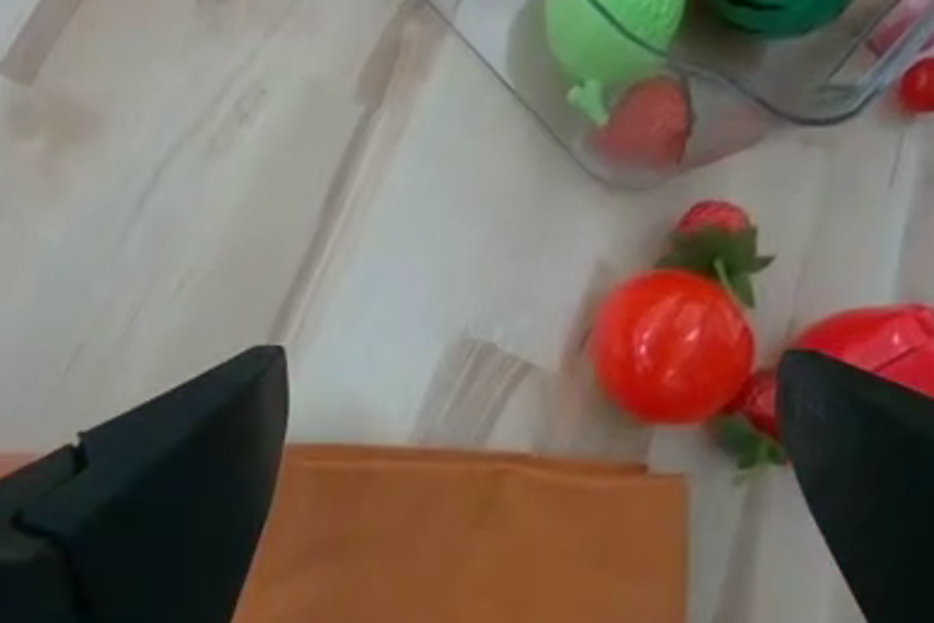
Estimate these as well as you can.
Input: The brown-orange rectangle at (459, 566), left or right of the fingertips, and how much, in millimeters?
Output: 12 mm left.
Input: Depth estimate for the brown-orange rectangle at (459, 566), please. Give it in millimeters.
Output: About 258 mm.
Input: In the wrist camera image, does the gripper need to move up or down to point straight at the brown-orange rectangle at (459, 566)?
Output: Down.
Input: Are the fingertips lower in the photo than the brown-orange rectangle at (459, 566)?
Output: No.
